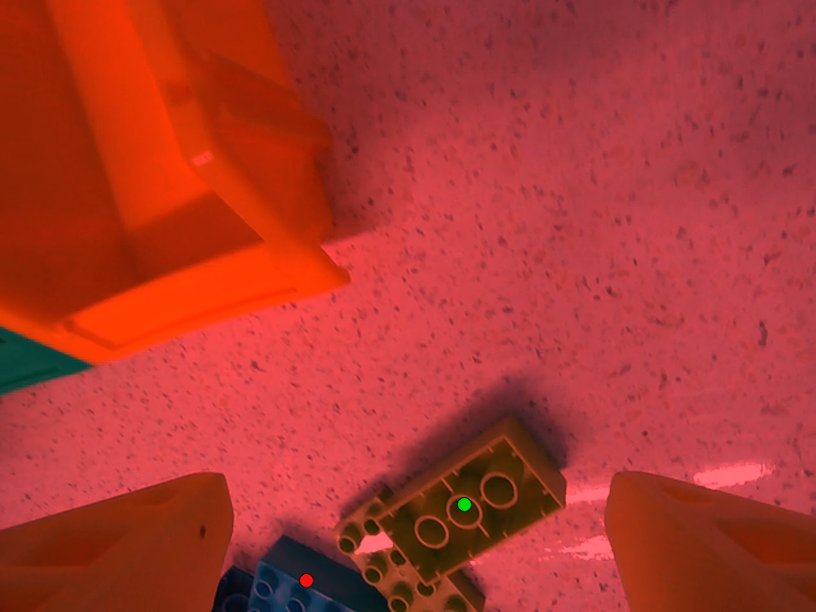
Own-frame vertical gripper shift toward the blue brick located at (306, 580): Down
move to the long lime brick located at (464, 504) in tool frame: 18 mm to the right, 71 mm down, 64 mm forward
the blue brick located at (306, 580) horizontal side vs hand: Left
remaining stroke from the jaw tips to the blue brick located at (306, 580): 71 mm
